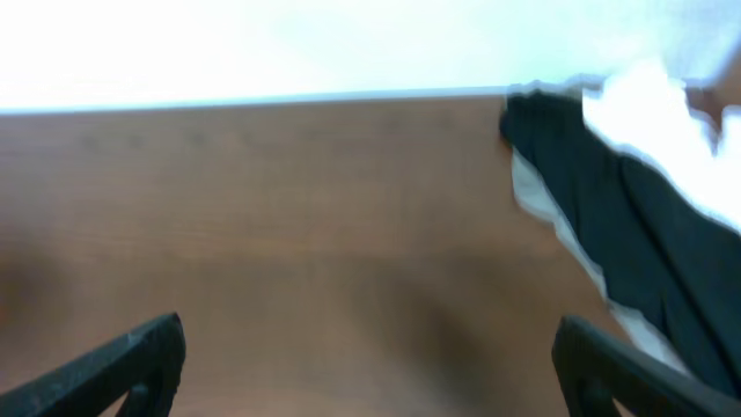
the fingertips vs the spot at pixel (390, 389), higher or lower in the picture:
higher
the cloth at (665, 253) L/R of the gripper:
right
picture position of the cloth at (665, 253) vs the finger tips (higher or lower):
higher
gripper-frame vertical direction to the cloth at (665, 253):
down
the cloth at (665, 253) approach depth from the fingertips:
25.0cm
